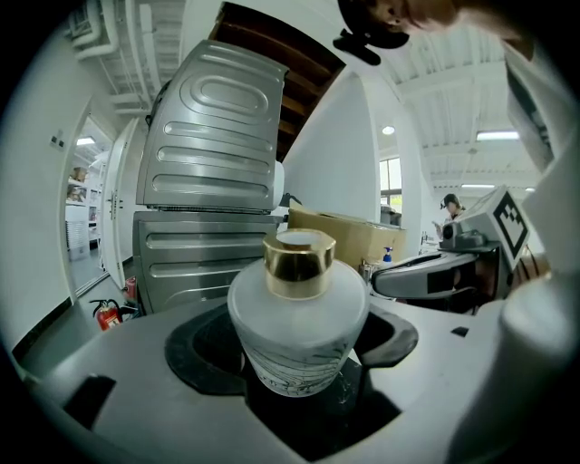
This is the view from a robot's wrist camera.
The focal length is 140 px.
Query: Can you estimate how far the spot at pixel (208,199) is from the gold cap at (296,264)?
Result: 437 mm
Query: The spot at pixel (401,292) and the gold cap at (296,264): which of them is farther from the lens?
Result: the spot at pixel (401,292)
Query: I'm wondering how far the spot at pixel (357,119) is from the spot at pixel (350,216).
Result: 899 mm
